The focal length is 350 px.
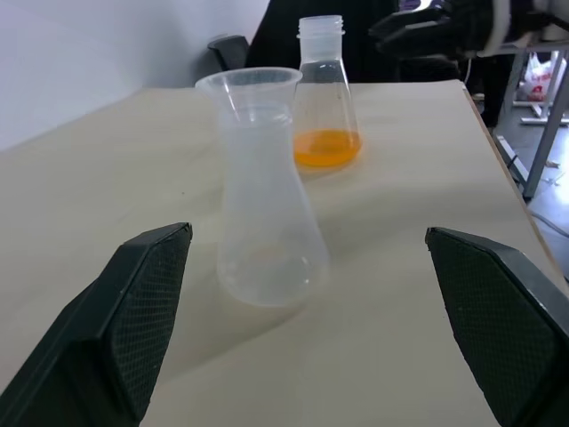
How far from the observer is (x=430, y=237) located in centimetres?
10.2

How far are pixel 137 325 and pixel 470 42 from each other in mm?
343

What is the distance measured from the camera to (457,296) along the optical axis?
0.284 ft

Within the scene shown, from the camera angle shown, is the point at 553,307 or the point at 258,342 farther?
the point at 258,342

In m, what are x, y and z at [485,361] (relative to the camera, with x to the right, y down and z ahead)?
(0.043, 0.032, 0.074)

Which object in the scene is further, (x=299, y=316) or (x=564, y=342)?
(x=299, y=316)

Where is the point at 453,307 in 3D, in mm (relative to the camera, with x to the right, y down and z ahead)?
(43, 24, 88)

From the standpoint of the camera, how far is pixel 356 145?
0.425 meters

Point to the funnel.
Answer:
(250,90)

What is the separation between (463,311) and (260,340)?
6.48 inches

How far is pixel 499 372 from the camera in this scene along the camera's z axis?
70mm

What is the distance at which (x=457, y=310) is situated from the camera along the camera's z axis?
0.284ft

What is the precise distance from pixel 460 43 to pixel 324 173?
0.582 ft

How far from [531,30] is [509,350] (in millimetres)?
338

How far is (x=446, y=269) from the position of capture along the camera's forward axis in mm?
92

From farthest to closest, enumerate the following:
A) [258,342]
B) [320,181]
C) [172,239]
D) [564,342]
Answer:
1. [320,181]
2. [258,342]
3. [172,239]
4. [564,342]

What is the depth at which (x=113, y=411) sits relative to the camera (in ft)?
0.204

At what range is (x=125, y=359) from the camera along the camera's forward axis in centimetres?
6.2
